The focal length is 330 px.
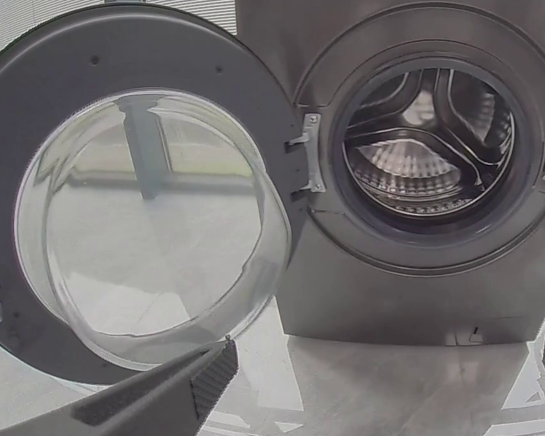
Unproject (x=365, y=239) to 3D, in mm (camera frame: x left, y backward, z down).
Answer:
(-160, -566, 40)

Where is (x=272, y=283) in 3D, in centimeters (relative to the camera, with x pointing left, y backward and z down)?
(0.1, -40.7, 7.8)

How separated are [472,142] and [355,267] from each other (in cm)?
40.3

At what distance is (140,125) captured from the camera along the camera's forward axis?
332mm

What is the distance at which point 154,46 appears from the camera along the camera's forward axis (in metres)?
0.306

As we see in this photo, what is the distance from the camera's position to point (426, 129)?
681 millimetres

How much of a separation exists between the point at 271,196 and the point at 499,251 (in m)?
0.416

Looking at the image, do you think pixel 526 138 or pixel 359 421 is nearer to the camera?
pixel 526 138

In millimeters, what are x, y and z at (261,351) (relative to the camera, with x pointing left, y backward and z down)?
(34, -771, 307)

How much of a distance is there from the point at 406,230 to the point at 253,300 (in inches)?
11.37

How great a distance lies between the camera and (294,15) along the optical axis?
0.404m

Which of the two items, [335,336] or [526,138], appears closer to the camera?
[526,138]

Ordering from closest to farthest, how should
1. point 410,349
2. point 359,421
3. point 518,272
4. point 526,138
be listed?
point 526,138
point 518,272
point 359,421
point 410,349

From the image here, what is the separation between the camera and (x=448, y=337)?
0.641 m

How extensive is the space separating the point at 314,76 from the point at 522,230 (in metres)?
0.432

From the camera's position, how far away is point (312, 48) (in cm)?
42.2

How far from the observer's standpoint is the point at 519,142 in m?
0.386

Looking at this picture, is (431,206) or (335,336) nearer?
(431,206)

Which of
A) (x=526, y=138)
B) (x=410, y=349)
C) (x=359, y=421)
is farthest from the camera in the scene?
(x=410, y=349)

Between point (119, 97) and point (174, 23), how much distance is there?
0.293 feet

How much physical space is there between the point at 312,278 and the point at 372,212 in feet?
0.605

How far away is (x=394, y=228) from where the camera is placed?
540 millimetres

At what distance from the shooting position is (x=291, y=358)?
74.2 cm
